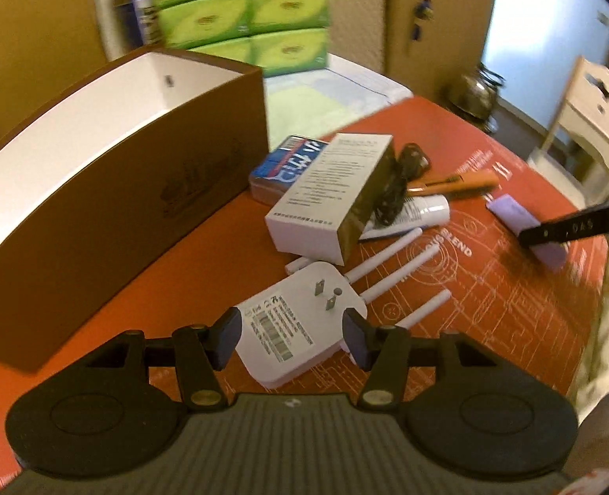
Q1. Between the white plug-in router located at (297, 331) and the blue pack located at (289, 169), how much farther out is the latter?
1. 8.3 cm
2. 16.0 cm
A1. 1

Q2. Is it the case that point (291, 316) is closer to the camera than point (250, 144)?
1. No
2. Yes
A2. 2

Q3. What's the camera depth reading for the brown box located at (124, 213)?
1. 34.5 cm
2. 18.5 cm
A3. 2

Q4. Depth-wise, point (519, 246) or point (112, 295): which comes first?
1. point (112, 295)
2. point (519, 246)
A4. 1

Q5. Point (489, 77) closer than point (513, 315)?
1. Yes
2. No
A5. 2

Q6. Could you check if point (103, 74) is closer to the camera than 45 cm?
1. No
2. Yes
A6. 2

